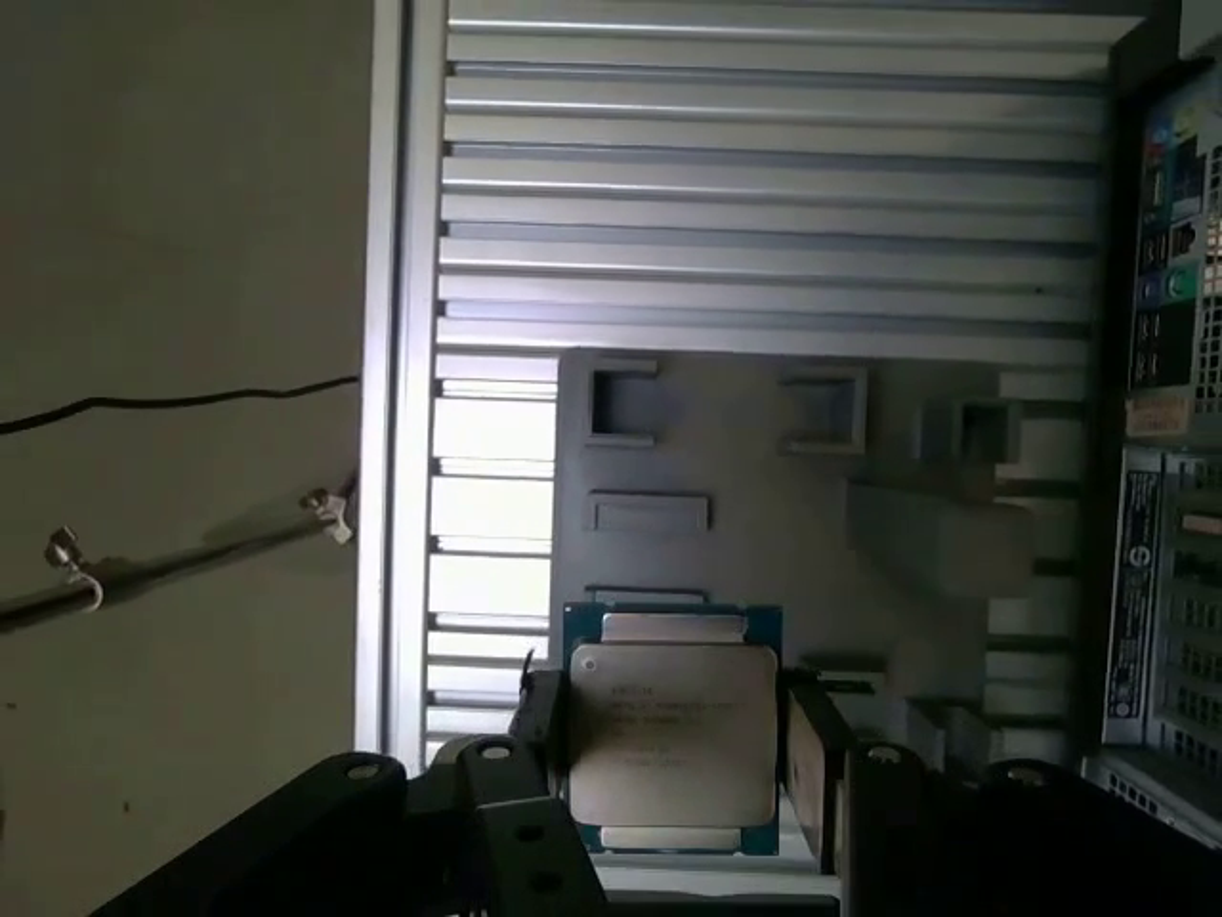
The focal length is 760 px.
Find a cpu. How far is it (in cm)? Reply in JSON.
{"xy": [674, 736], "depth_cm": 15.5}
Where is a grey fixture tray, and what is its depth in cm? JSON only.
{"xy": [766, 497], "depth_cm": 37.2}
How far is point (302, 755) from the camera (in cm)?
124.1
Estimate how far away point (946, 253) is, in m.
0.372
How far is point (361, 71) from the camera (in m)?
1.192
